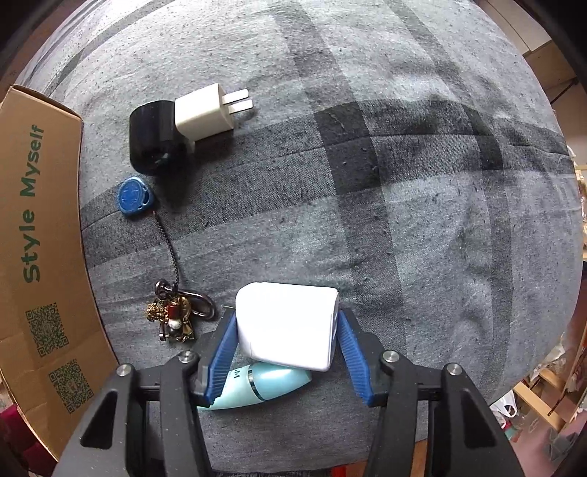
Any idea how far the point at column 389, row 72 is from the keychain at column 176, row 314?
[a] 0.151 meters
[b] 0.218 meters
b

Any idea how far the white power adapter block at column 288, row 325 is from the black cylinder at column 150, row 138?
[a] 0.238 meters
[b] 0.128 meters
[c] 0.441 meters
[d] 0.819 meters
b

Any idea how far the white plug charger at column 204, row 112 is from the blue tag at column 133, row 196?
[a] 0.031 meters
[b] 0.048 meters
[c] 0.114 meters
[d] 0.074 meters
d

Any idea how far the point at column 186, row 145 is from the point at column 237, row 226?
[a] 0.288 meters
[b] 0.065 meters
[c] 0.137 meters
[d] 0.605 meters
b

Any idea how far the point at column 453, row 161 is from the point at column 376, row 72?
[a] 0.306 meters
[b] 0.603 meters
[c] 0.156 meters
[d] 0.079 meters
d

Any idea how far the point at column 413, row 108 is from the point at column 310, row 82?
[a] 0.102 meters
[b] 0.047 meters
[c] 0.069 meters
c

